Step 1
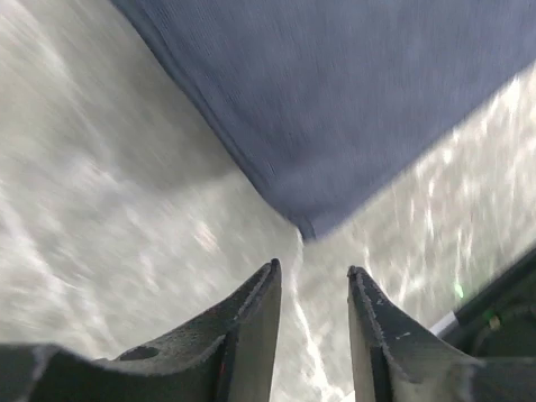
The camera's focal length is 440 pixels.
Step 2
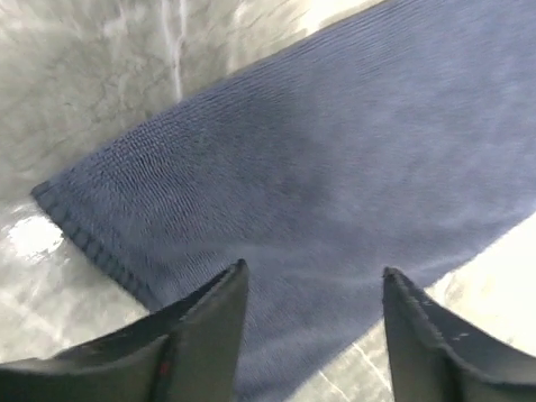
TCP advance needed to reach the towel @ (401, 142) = 66 mm
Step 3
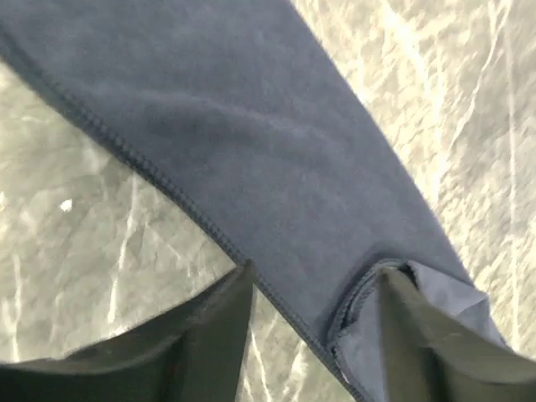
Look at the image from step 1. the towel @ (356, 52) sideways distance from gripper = Right by 15 mm
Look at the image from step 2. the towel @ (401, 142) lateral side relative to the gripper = Right
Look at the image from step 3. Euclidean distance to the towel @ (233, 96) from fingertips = 163 mm
